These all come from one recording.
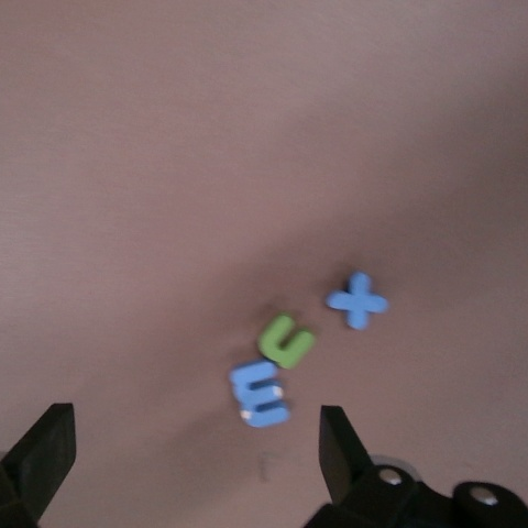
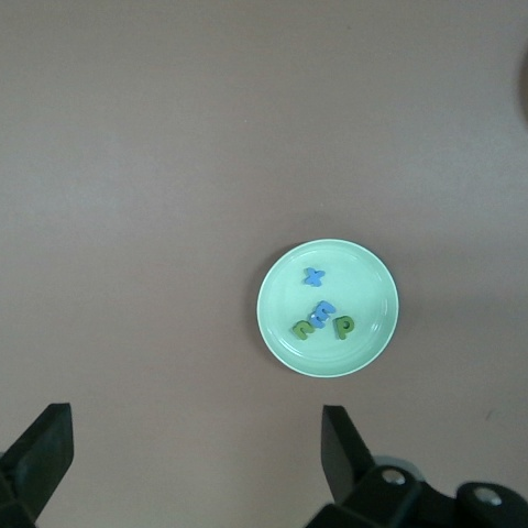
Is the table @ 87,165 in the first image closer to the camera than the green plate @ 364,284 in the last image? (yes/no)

yes

